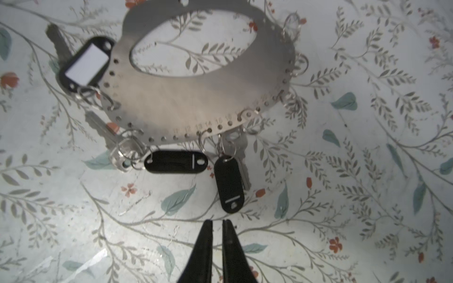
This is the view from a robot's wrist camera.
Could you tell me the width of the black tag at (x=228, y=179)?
Around 0.022 m across.
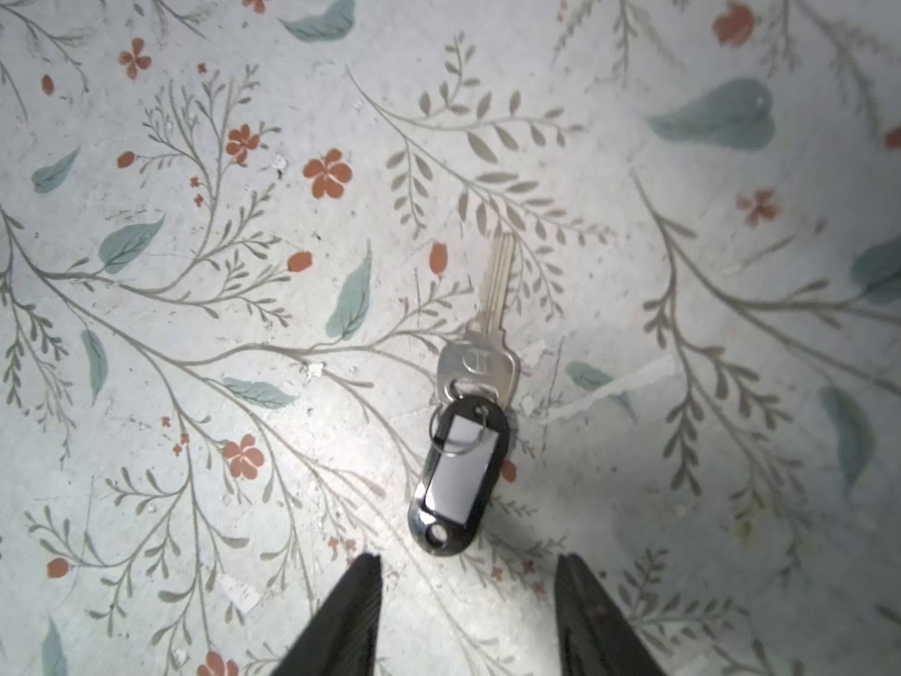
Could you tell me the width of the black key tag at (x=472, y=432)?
Around 0.022 m across.
